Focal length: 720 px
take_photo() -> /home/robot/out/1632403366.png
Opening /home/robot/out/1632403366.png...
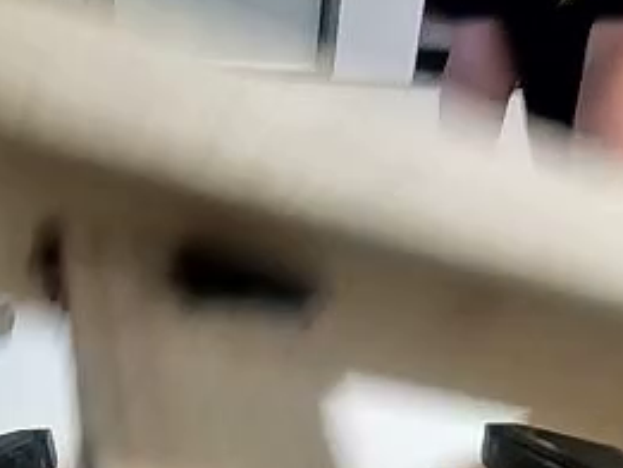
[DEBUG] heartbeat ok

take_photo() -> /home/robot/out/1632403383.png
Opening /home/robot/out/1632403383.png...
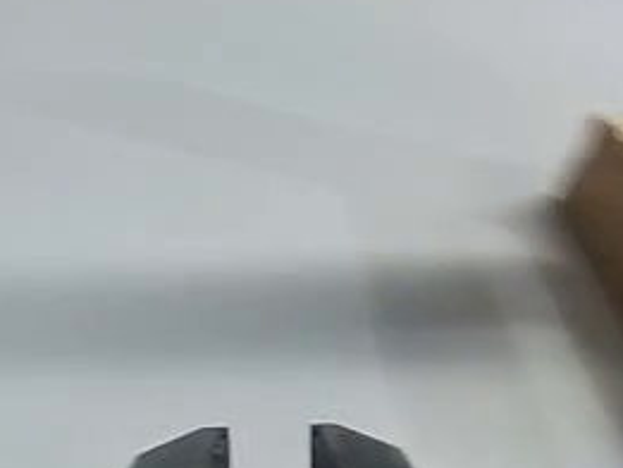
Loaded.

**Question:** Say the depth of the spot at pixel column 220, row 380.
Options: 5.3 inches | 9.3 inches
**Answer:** 5.3 inches

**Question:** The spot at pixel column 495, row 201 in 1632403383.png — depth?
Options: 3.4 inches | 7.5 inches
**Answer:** 7.5 inches

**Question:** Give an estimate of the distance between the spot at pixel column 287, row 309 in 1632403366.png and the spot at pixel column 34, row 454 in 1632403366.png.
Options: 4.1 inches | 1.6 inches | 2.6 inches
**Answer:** 1.6 inches

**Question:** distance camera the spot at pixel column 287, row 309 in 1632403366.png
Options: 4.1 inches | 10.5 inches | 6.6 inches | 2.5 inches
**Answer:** 4.1 inches

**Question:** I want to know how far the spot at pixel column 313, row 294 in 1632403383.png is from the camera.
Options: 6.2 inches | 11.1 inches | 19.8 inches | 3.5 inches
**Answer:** 6.2 inches

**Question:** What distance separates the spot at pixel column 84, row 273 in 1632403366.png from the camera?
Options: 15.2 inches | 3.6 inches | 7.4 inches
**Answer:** 3.6 inches

